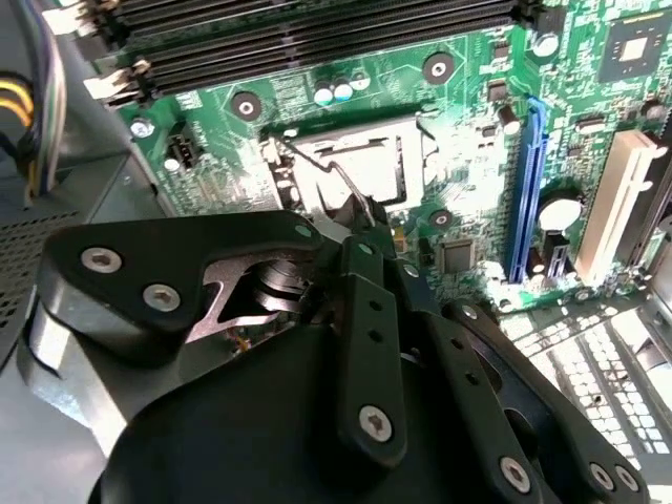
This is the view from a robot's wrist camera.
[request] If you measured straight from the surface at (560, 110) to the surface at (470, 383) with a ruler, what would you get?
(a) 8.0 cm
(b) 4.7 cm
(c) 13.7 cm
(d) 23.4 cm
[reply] (c)
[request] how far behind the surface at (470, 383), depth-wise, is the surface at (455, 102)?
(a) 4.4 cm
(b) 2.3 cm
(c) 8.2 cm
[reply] (c)
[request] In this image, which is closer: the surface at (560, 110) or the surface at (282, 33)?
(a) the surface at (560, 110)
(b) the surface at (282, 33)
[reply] (b)
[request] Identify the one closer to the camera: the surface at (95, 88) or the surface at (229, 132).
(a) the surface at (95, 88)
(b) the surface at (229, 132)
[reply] (a)
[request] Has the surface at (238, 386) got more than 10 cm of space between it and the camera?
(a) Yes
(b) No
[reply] (b)
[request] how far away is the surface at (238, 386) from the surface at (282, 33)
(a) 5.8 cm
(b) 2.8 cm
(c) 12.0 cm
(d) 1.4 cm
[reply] (c)
